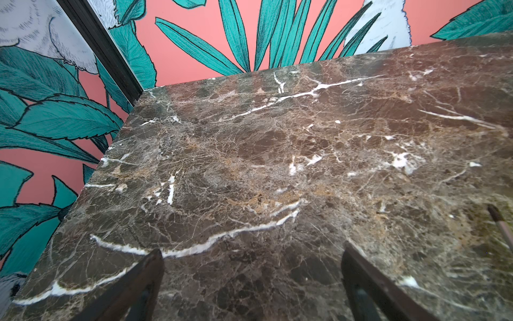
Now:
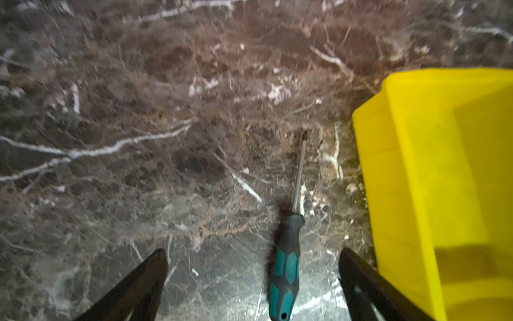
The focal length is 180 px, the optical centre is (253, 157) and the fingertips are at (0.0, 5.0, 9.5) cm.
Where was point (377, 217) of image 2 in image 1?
out of view
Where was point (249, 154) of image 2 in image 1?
[403, 250]
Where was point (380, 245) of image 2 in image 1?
out of view
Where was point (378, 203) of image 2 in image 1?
out of view
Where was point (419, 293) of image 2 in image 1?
out of view
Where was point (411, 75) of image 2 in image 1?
out of view
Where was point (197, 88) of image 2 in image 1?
[298, 166]
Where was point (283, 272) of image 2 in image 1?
out of view
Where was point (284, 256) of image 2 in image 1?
out of view
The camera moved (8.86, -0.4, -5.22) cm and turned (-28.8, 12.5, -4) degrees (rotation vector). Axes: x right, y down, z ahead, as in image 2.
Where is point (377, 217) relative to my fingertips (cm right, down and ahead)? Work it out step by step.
Match in image 1: out of view, so can't triangulate
Depth by eye ≈ 21.3 cm
Right of the camera ≈ 14.8 cm
Down from the camera ≈ 6.7 cm
From the fingertips = (right, down, depth) - fingertips = (14.8, 6.7, 21.3) - (0.0, 5.0, 9.5) = (14.8, 1.7, 11.8) cm
Would the fingertips close on that exact spot? no
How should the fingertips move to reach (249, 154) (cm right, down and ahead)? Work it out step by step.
Match in image 1: (403, 250)
Lens distortion: small
With the camera's turn undone = (403, 250) rotated by (28.8, -12.5, 4) degrees = (332, 154)
Disparity in x = 332 - 249 = 83 px
Pixels from centre = 332 - 253 = 79 px
Depth = (focal length * move right - pixels from centre * move ahead) / disparity = (180 * 8.86 - 79 * (-5.22)) / 83 = (1594.8 - (-412.38)) / 83 = 2007.18 / 83 = 24.2 cm
Right of the camera = (x - centre x) * depth / focal length = (249 - 253) * 24.2 / 180 = -0.5 cm
Down from the camera = (y - centre y) * depth / focal length = (154 - 157) * 24.2 / 180 = -0.4 cm
From the fingertips = (right, down, depth) - fingertips = (-0.5, -0.4, 24.2) - (0.0, 5.0, 9.5) = (-0.5, -5.4, 14.7) cm
Would the fingertips close on that exact spot? no
